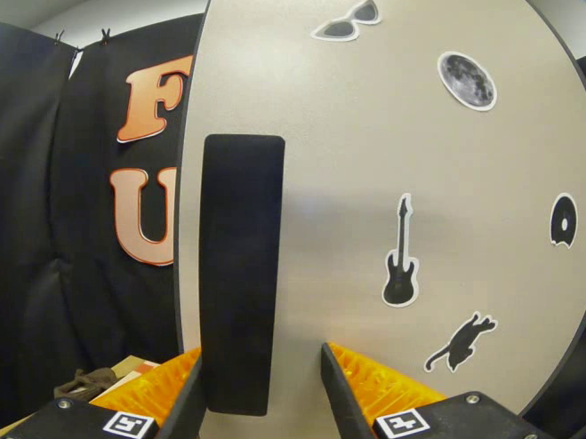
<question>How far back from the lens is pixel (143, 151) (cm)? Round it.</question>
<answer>71 cm.</answer>
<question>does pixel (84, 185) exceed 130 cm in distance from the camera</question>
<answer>No.</answer>
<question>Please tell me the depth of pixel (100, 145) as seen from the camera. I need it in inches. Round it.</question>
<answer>29 in.</answer>
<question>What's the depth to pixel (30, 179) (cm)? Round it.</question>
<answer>65 cm.</answer>
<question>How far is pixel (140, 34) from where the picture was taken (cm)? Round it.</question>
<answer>73 cm.</answer>
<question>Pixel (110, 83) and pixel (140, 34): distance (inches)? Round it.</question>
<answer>10 in.</answer>
